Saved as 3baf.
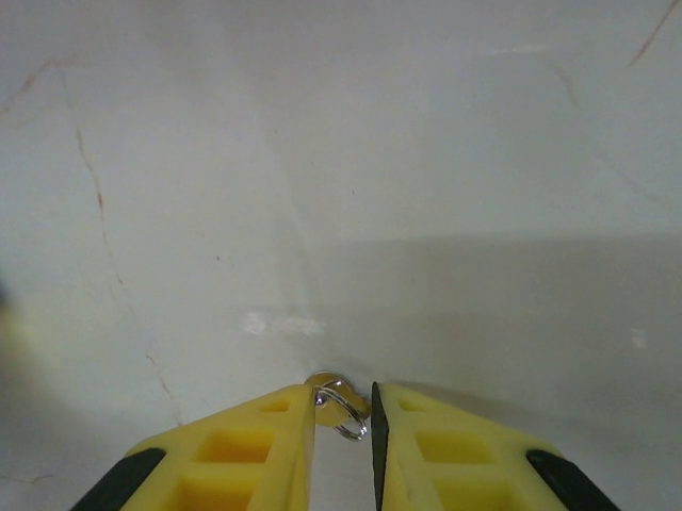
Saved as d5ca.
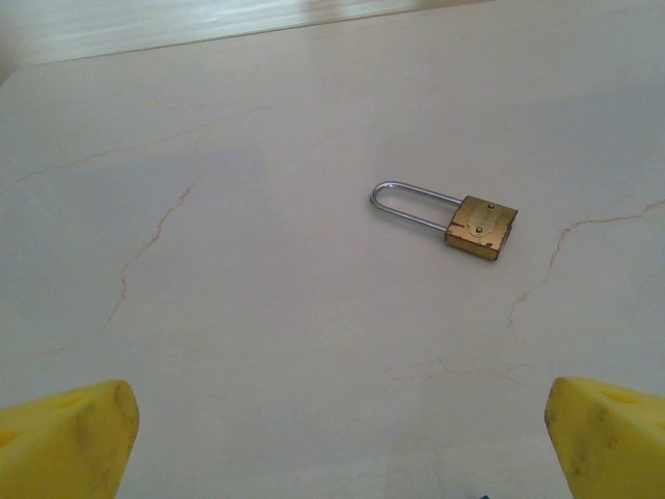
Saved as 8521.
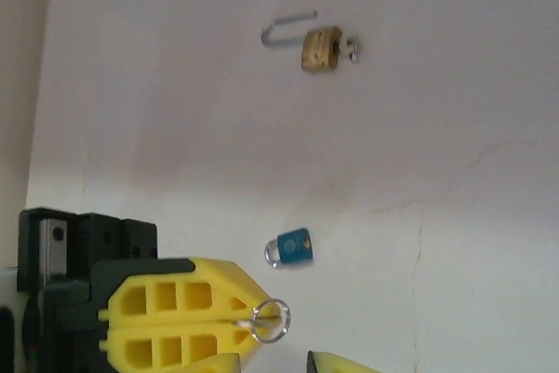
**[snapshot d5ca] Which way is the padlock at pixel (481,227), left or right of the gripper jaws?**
right

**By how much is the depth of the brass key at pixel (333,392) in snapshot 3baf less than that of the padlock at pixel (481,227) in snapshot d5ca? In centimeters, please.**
8.7

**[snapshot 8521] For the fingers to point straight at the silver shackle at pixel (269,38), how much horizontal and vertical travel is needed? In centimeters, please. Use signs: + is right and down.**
[-0.4, -6.7]

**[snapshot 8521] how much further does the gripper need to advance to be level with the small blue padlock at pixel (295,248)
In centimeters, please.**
19.6

